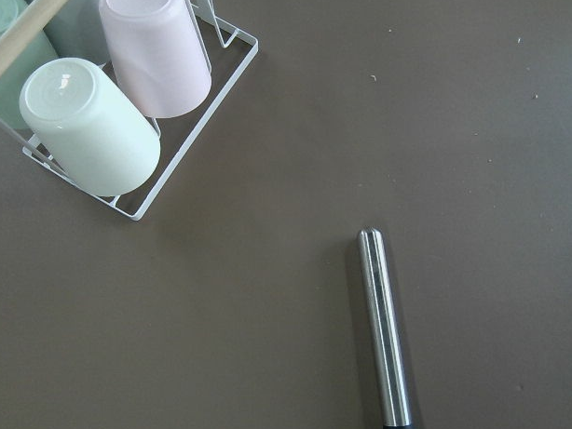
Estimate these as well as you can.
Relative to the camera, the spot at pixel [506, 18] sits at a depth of 49.5 centimeters.
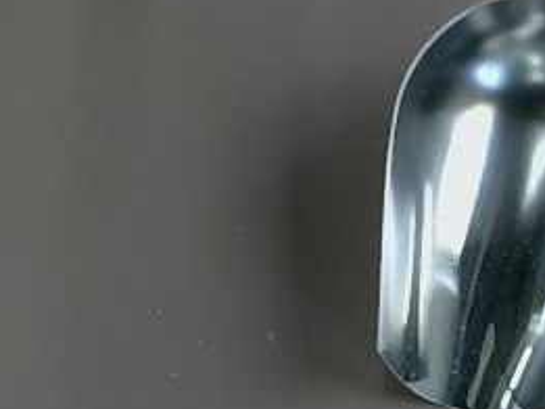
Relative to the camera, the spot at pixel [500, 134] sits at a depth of 33.9 centimeters.
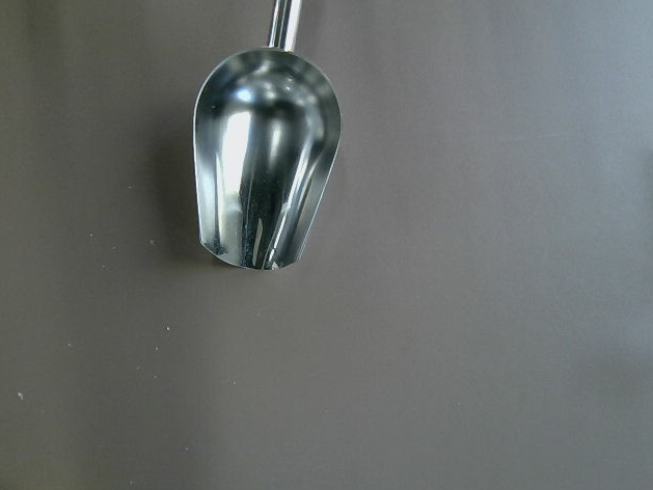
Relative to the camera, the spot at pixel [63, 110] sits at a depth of 35.0 centimeters.
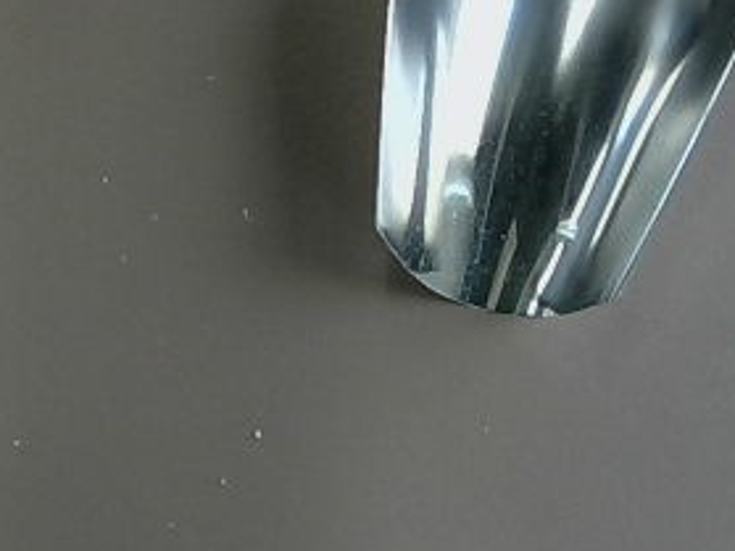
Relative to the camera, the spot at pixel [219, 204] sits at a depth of 36.0 centimeters.
